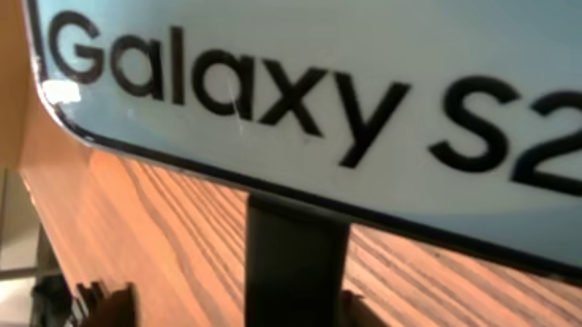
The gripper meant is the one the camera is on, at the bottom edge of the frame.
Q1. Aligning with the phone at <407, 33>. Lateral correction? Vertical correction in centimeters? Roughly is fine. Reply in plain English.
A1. To center the phone at <407, 33> on the tool axis, the gripper moves 1 cm to the right and 6 cm up.

